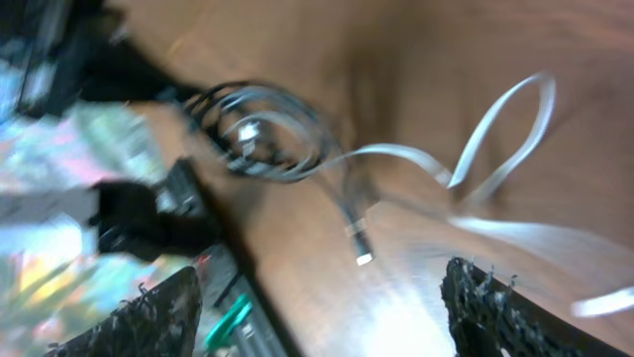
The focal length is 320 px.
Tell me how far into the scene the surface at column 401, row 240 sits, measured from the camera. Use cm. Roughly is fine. 30 cm
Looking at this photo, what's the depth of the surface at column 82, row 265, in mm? 1048 mm
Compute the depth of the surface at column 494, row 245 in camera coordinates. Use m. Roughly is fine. 0.25 m
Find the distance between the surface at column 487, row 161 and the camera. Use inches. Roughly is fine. 11 in
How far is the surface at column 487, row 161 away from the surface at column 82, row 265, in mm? 1233 mm
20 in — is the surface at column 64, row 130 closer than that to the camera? no
